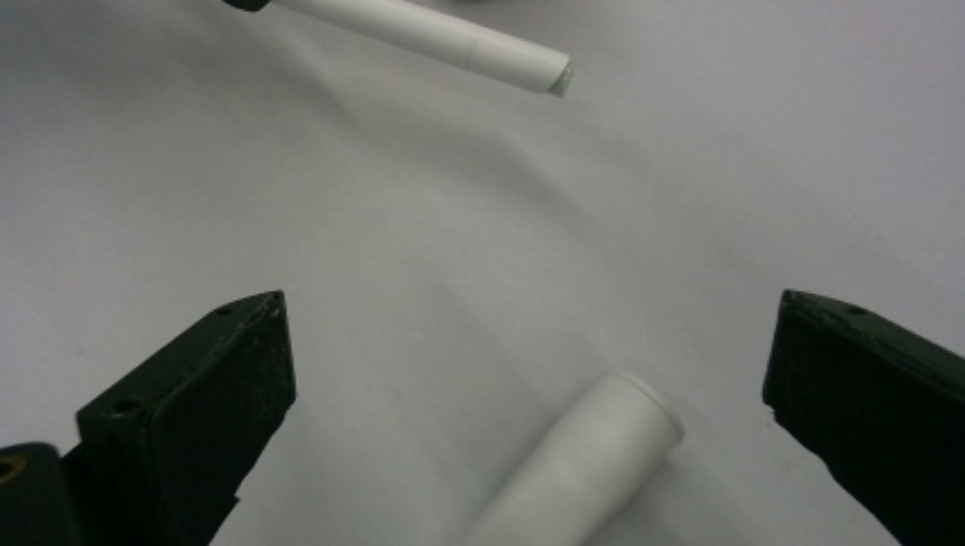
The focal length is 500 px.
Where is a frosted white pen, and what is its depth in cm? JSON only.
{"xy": [463, 44], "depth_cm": 13.9}
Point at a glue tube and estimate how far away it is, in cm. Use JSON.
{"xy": [611, 437], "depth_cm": 11.3}
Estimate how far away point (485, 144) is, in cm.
17.6
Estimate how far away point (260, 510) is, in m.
0.124
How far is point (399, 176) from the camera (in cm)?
17.0
